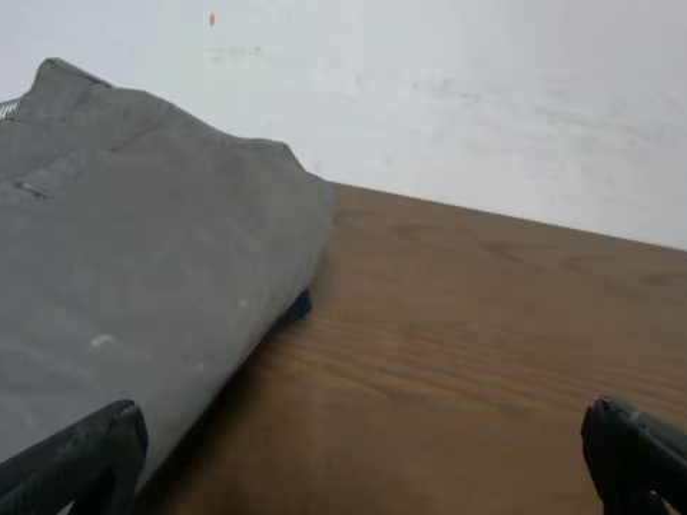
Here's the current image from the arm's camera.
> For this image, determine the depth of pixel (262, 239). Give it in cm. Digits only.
27.9
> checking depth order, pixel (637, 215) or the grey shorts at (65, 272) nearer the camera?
grey shorts at (65, 272)
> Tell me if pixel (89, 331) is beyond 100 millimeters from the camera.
Yes.
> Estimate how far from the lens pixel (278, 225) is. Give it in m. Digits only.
0.292
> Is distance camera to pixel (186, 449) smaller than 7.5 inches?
No.
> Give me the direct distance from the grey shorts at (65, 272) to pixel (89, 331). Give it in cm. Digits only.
3.5
